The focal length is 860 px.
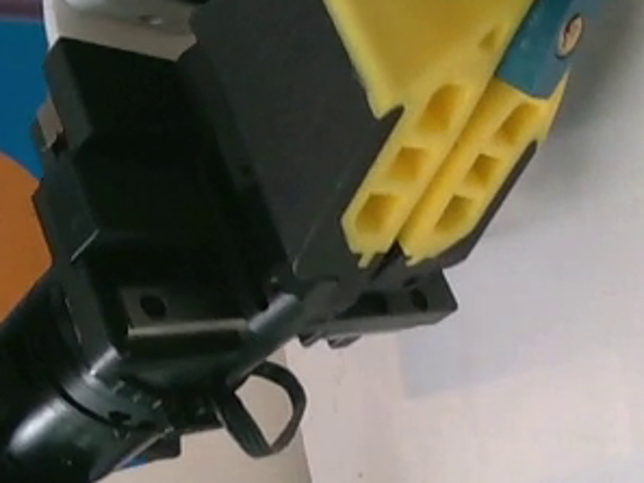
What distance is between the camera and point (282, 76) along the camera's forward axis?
0.17m

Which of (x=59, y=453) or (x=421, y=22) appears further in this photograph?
(x=59, y=453)

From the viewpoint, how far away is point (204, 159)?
0.19m

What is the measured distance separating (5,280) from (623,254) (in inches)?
25.79

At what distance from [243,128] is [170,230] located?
26 mm

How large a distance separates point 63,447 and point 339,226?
0.13 meters

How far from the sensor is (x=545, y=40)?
15.8 cm

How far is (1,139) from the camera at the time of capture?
0.78m

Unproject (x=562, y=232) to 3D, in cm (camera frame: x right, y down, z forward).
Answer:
(7.1, -0.3, 24.8)

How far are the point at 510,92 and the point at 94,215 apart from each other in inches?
3.30

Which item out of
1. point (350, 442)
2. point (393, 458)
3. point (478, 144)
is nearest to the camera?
point (478, 144)

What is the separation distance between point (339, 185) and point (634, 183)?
0.09 meters

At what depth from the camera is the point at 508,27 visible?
6.05 inches

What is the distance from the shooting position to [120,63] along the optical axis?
0.19 meters

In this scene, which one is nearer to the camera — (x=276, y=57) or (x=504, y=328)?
(x=276, y=57)

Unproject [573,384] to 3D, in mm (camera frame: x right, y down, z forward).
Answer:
(78, 44, 256)

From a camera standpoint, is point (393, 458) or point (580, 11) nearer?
point (580, 11)

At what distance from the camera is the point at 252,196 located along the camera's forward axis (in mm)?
183

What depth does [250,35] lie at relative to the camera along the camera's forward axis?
17.1cm

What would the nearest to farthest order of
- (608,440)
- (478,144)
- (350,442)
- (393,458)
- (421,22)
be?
(421,22), (478,144), (608,440), (393,458), (350,442)

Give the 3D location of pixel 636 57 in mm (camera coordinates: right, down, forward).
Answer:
(75, -44, 201)

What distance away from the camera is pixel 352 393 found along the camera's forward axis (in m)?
0.55

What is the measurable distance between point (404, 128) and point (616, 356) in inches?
4.50
